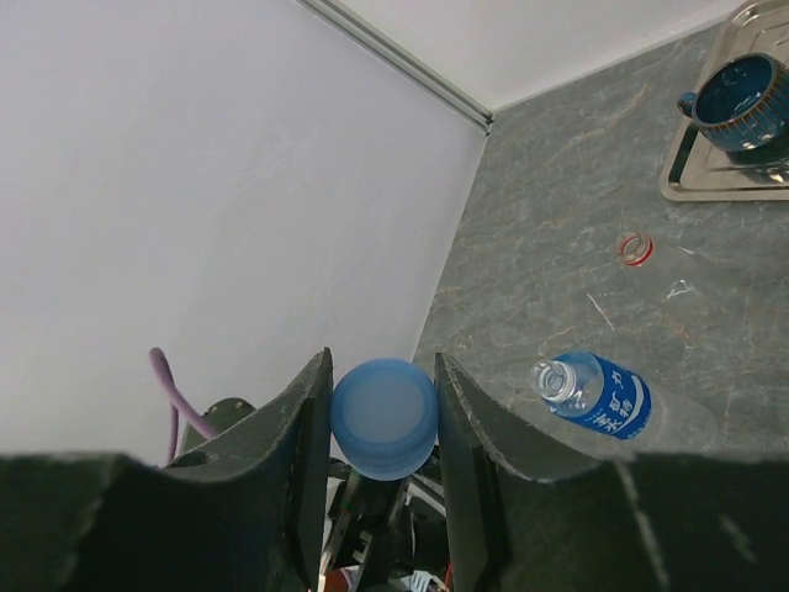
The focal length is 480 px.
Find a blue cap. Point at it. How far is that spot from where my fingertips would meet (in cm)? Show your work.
Where the fingertips would meet: at (386, 364), depth ~ 14.9 cm
Blue cap: at (384, 419), depth ~ 13.1 cm
Forward = object depth - fingertip depth = 13.1 - 14.9 = -1.8 cm
Right of the fingertips ~ 0.0 cm
Down from the fingertips ~ 1.3 cm
Total distance = sqrt(forward**2 + right**2 + down**2) = sqrt((-1.8)**2 + 0.0**2 + 1.3**2) = 2.2 cm
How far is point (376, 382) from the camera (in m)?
0.14
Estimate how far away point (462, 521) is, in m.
0.10
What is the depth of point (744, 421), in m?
0.43
